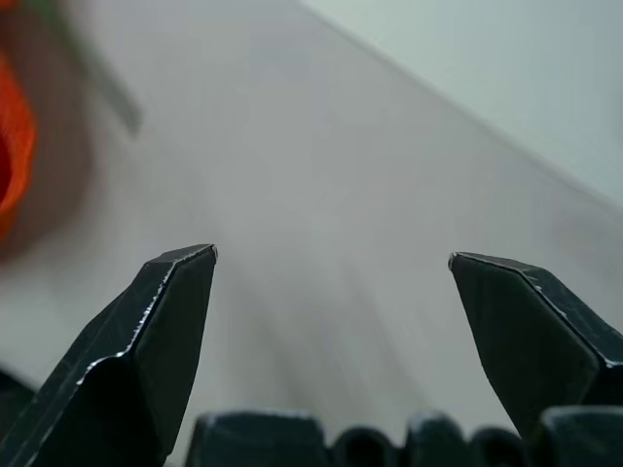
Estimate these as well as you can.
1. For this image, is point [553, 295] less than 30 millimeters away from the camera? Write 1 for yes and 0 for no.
0
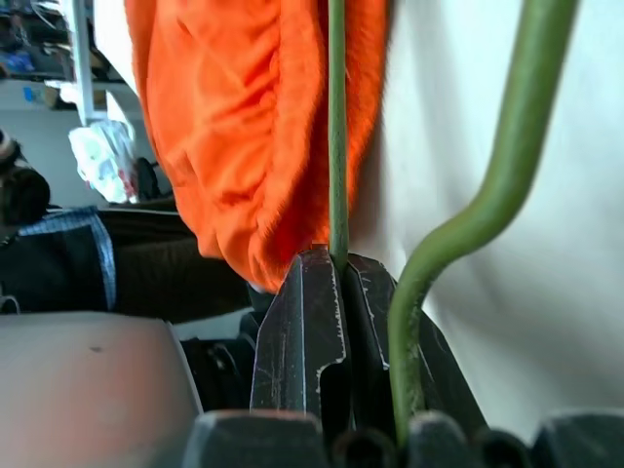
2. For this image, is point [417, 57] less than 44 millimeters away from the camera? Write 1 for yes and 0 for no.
0
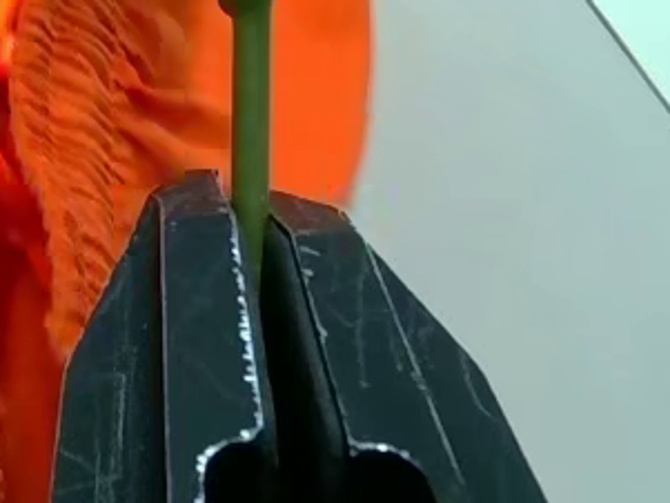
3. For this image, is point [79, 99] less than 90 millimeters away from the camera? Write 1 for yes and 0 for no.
0
